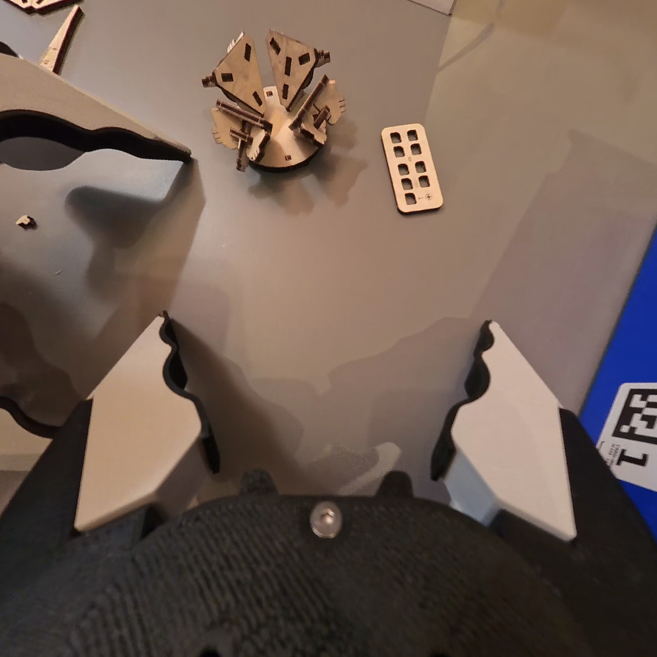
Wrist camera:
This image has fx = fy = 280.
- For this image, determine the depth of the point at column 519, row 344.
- Looks like 0.140 meters.
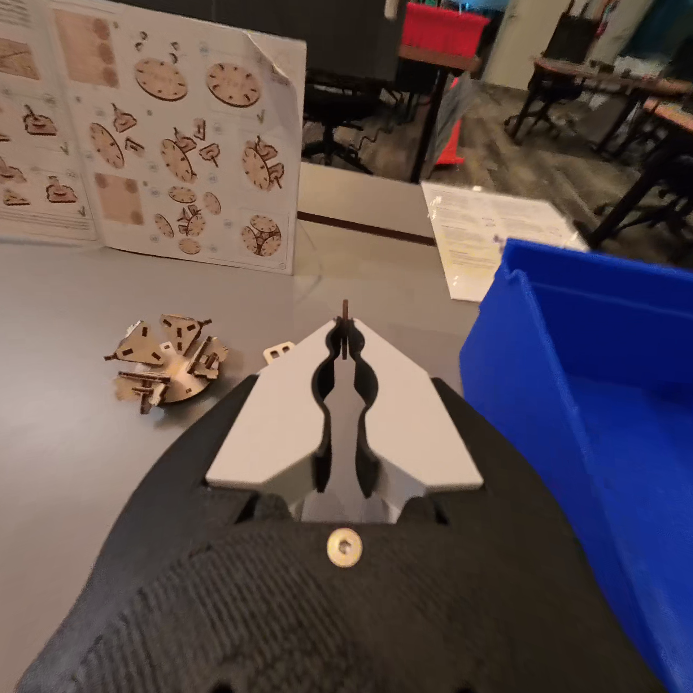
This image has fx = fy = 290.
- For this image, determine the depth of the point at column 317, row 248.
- Looks like 0.324 meters.
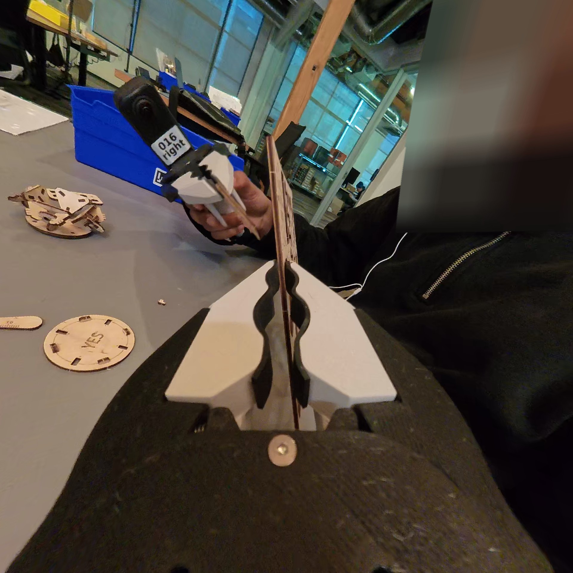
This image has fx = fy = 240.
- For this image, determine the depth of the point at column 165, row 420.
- Looks like 0.059 meters.
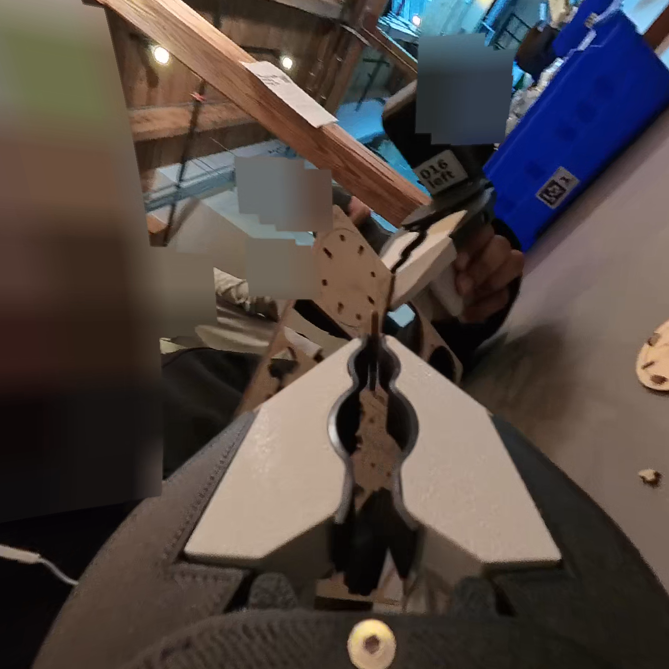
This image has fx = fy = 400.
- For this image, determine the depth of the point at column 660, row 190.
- Looks like 0.298 meters.
